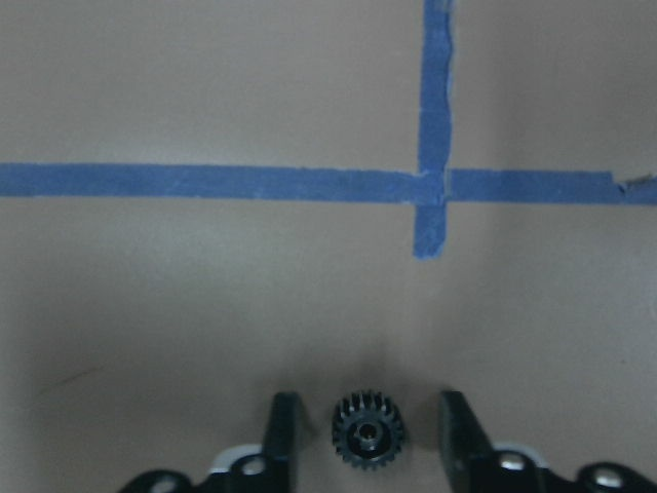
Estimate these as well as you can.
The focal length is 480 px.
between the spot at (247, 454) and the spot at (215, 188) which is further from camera The spot at (215, 188)
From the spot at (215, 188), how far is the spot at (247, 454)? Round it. 8 cm
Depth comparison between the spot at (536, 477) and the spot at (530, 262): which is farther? The spot at (530, 262)
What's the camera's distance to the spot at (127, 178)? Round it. 14 cm
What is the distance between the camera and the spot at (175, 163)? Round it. 14 cm
